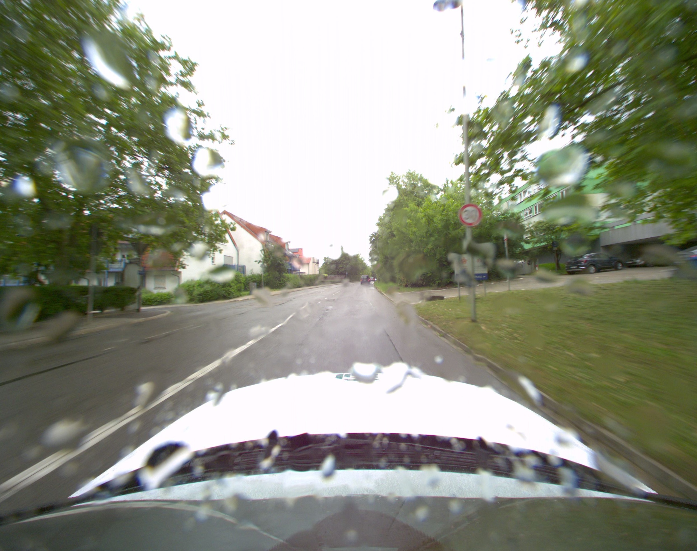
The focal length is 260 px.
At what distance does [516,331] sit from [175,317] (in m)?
12.4

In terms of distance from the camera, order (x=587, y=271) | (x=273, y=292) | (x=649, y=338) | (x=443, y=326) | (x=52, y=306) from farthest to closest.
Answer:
(x=273, y=292)
(x=587, y=271)
(x=52, y=306)
(x=443, y=326)
(x=649, y=338)

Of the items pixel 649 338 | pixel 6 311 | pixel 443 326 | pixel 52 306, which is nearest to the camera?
pixel 649 338

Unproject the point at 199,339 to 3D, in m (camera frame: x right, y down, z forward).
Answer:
(-3.81, 1.59, 6.47)

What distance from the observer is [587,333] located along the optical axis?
5086 mm

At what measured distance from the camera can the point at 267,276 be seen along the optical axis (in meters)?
33.4

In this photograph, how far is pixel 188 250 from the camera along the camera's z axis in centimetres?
1330

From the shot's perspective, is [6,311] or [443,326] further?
[6,311]

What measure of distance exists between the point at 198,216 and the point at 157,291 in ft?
56.8

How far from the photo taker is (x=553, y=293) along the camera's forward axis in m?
10.6

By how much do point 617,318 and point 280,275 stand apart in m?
32.8

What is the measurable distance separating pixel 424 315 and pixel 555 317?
354 centimetres

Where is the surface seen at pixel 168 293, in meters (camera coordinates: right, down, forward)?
(-17.06, 1.77, 24.00)

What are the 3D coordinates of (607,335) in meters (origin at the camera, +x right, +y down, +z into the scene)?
(4.78, 1.14, 4.91)

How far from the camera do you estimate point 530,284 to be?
16.5m

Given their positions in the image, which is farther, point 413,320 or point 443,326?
point 413,320

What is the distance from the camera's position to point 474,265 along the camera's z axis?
12210 mm

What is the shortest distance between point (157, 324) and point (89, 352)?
12.8 ft

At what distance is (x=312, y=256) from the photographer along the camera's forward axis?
7161cm

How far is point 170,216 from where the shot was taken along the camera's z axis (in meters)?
10.1

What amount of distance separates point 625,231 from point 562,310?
22842mm

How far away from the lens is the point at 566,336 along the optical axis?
16.4ft

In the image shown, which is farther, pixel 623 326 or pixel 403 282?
pixel 403 282
